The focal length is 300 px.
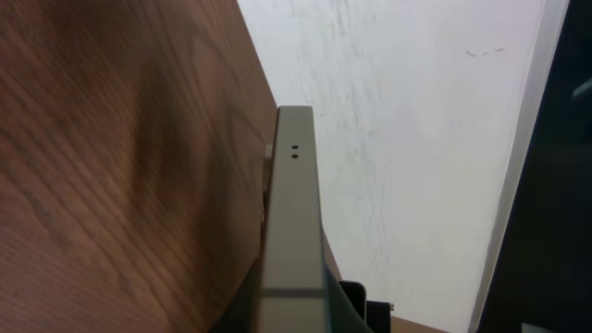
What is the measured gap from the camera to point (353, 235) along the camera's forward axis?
75.9 centimetres

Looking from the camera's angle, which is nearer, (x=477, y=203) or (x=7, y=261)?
(x=7, y=261)

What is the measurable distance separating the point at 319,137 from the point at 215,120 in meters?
0.213

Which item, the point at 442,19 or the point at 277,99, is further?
the point at 277,99

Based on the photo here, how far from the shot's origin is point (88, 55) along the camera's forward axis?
0.260 meters

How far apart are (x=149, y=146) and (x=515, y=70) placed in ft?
1.411

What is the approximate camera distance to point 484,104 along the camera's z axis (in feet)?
1.305

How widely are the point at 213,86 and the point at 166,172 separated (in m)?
0.130

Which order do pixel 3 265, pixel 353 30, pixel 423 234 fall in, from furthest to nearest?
pixel 423 234 → pixel 353 30 → pixel 3 265

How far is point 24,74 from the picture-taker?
0.224 m

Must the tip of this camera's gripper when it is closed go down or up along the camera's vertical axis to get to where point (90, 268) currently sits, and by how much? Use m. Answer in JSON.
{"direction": "down", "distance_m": 0.061}

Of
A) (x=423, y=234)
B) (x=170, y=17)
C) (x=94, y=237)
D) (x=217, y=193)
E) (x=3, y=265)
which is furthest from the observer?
(x=423, y=234)

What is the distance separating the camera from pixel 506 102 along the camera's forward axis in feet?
1.266

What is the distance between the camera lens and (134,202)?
31.1 cm

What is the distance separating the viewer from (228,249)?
453 millimetres

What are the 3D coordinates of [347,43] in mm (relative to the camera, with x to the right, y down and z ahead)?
(66, -169, 408)

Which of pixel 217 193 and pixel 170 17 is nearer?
pixel 170 17

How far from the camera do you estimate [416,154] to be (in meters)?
0.499

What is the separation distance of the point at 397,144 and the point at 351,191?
16.7 cm

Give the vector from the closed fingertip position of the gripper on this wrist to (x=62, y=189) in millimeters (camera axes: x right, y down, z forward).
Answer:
(-200, -15, 157)

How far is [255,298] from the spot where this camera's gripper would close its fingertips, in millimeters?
30

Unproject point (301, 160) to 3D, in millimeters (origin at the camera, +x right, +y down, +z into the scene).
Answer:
(1, -2, 105)

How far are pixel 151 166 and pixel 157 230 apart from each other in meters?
0.075

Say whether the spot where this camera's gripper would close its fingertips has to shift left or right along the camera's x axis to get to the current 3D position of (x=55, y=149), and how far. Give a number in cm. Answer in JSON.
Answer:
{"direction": "left", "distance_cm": 20.0}

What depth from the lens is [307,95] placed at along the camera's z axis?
497 millimetres

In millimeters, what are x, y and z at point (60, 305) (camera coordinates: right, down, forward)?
(-208, 121, 260)

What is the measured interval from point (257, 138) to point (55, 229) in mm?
296
